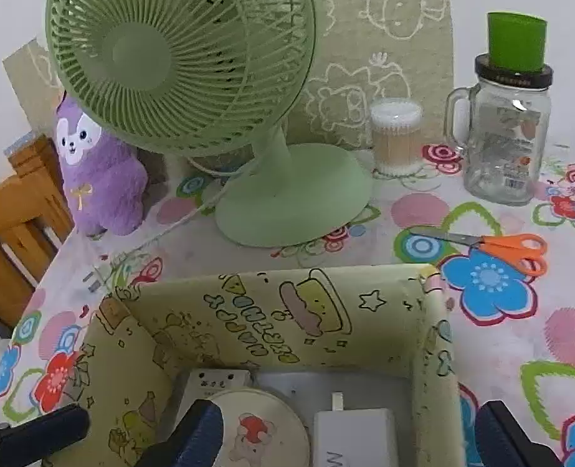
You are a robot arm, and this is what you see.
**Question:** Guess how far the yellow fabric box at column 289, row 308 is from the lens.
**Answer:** 20.7 cm

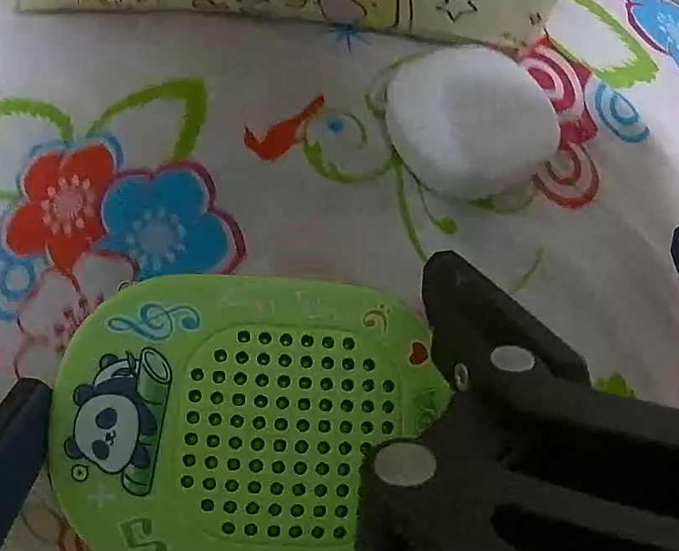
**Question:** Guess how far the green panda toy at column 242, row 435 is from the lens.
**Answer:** 10.6 cm

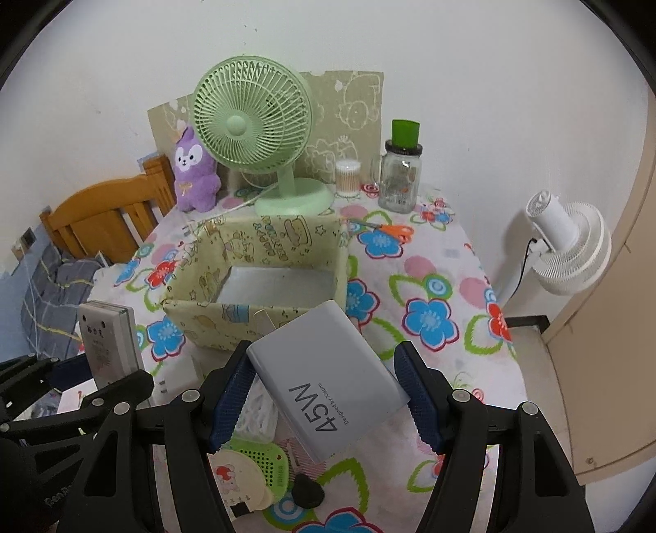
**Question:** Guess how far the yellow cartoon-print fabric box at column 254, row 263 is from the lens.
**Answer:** 38.1 cm

